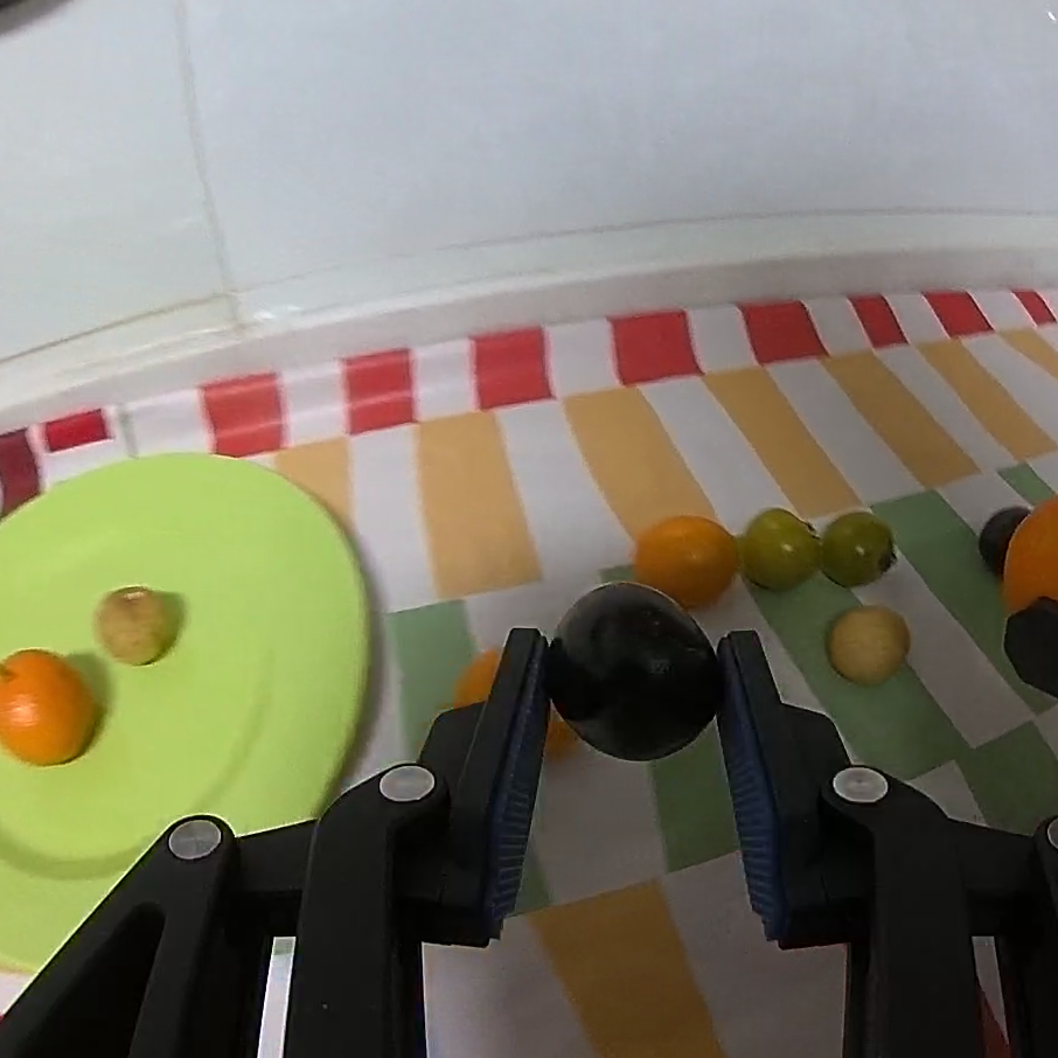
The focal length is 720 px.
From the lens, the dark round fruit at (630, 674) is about 10.7 cm away.
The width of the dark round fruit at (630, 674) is 3.0 cm.
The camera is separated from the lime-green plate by 19.7 cm.
